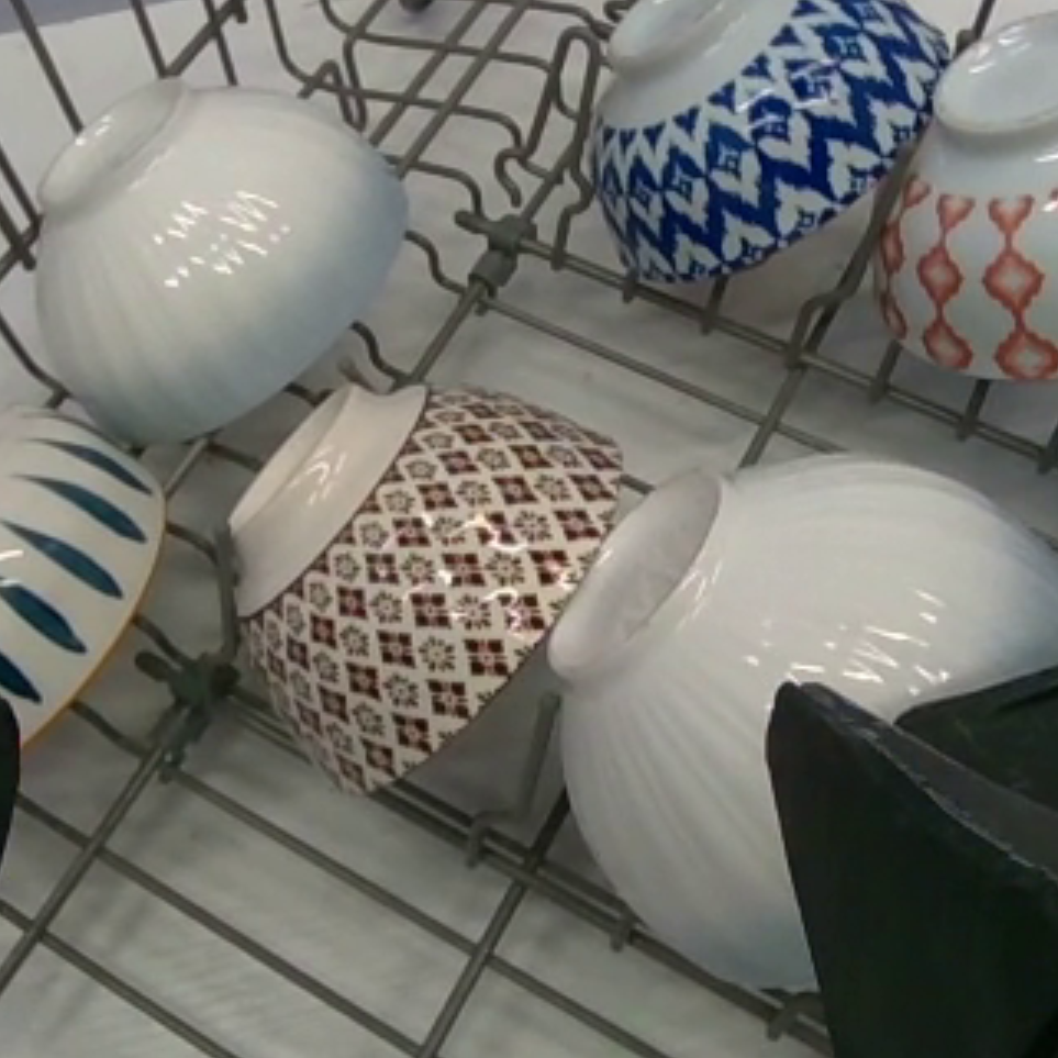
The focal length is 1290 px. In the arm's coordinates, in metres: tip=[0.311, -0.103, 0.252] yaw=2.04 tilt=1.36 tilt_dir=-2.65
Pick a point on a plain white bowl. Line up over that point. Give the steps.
Plain white bowl: at (219, 255)
Spot straight below the gripper: (496, 1000)
Gap right in the picture: about -0.064 m
Gap up in the picture: about 0.167 m
Picture right, in the arm's axes = (cos(yaw), sin(yaw)) = (cos(2.04), sin(2.04)) = (-0.452, 0.892)
Picture up, in the arm's axes = (-sin(yaw), cos(yaw)) = (-0.892, -0.452)
Move = gap right * picture right + gap up * picture up = -0.064 * (-0.452, 0.892) + 0.167 * (-0.892, -0.452) = (-0.120, -0.133) m
Goal = tip + move = (0.311, -0.103) + (-0.120, -0.133) = (0.191, -0.236) m
Distance to move = sqrt((-0.120)^2 + (-0.133)^2) = 0.179 m
Lined up before moving (within 0.02 m)? 0.179 >= 0.02, so no
